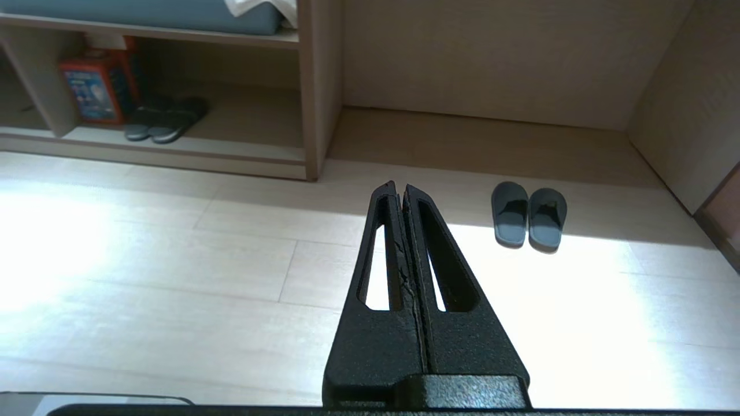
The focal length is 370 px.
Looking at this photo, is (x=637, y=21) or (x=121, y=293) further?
(x=637, y=21)

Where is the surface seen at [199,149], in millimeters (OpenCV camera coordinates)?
(-538, -182, 1153)

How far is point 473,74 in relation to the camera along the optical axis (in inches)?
56.43

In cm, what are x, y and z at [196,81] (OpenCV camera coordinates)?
(-70.9, -51.3, 149.8)

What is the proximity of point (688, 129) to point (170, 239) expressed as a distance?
1.59 meters

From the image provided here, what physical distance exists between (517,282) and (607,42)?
98.3 centimetres

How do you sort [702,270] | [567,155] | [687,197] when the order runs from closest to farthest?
[702,270]
[687,197]
[567,155]

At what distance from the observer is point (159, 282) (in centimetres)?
87.2

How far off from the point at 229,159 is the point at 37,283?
0.55 m

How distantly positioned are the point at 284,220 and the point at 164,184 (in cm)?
41.2

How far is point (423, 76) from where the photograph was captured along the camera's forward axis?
145.6cm

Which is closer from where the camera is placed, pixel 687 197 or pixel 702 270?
pixel 702 270

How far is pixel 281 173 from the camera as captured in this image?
1.17 meters

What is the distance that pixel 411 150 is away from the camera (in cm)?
133.9

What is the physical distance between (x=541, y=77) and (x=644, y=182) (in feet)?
1.72

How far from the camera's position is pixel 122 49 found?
47.31 inches

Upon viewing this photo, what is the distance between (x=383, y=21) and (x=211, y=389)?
49.39 inches

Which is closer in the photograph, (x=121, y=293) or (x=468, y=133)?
(x=121, y=293)

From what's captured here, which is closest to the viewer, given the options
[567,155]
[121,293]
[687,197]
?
[121,293]

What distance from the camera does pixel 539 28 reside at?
1304 millimetres

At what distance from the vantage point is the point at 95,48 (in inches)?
47.05

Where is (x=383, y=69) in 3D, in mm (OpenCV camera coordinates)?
(45, -543, 1454)

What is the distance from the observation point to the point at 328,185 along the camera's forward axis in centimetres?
117.3
